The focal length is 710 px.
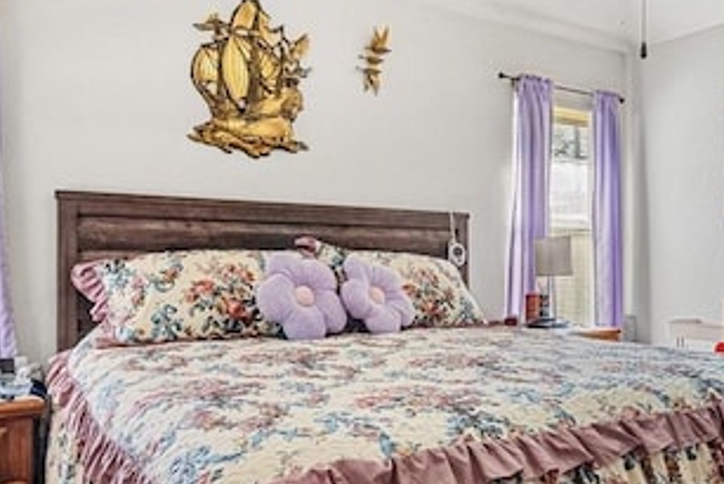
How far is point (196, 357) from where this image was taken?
85.4 inches

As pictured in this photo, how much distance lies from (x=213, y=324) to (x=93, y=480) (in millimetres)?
1095

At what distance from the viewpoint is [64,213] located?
3.02 m

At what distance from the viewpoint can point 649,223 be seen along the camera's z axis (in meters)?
4.60

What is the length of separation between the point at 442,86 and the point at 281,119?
1.01 metres

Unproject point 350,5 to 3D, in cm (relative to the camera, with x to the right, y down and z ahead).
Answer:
(-5, -120, 374)

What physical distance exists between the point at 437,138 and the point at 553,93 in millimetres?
880

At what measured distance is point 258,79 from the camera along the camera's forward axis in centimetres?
347

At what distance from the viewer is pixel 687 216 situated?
433 centimetres

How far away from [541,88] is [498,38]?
1.25 ft

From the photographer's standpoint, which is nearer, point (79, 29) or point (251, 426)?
point (251, 426)

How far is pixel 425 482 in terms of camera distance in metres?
1.15

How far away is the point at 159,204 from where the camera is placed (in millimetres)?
3201

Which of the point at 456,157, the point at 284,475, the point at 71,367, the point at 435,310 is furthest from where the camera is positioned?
the point at 456,157

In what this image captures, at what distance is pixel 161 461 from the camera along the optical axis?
4.00 ft

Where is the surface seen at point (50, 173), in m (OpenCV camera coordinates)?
(-1.26, -0.27, 3.04)

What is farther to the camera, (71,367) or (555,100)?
(555,100)

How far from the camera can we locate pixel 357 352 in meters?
2.22

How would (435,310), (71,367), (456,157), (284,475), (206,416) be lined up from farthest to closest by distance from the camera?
(456,157) → (435,310) → (71,367) → (206,416) → (284,475)

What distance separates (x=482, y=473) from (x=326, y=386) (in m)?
0.52

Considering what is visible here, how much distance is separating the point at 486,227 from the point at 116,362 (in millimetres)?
2495

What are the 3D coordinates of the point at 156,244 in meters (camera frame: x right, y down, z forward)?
(-0.88, 0.02, 3.18)
